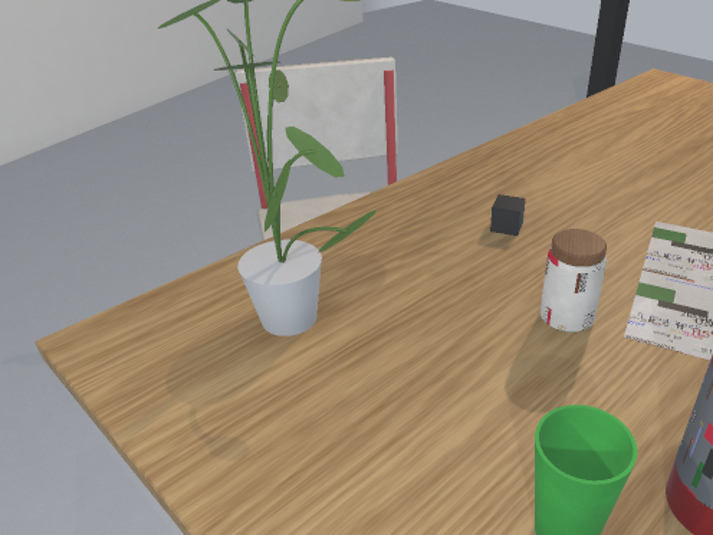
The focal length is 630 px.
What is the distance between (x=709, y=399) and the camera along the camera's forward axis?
1.425 ft

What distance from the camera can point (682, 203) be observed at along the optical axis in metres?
0.942

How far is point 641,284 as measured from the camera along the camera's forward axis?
0.775m

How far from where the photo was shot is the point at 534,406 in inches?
24.34

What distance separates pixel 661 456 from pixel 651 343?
167 mm

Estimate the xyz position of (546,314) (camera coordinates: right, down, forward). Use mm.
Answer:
(226, 55, 710)

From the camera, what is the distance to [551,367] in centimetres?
66.2

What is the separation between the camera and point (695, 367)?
643 mm

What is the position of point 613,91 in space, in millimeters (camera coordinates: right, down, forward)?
(595, -406, 1383)

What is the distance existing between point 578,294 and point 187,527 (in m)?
0.449

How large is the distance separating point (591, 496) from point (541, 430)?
0.196 ft

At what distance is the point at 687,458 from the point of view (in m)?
0.472

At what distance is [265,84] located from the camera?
1.688 m
